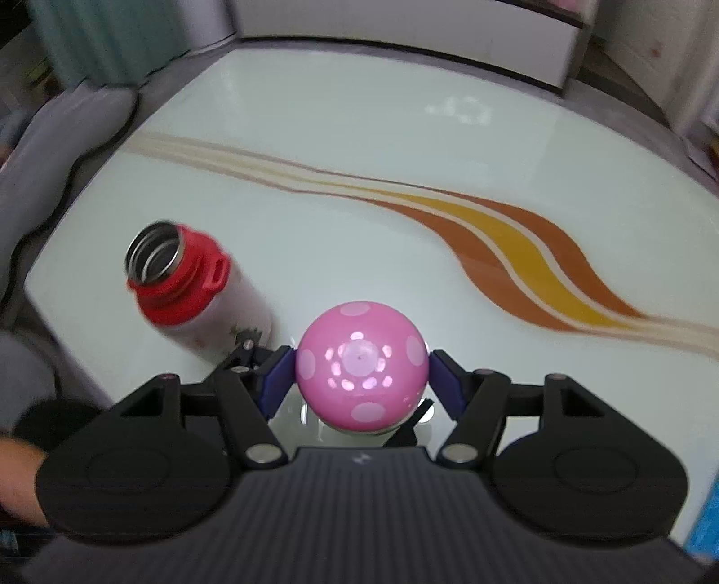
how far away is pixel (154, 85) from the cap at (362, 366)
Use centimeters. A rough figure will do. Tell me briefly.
Between the cap at (362, 366) and pixel (154, 85), the distance is 232 centimeters.
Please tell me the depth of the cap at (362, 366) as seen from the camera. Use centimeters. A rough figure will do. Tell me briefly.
The cap at (362, 366) is at a depth of 13 centimeters.
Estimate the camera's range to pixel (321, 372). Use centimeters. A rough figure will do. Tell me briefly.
The depth of pixel (321, 372) is 13 centimeters.
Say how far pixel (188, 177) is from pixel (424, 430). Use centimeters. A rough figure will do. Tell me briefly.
Straight-line distance, pixel (188, 177) to pixel (424, 430): 42 centimeters.
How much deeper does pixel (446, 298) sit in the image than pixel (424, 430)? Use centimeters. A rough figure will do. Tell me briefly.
The extra depth of pixel (446, 298) over pixel (424, 430) is 5 centimeters.
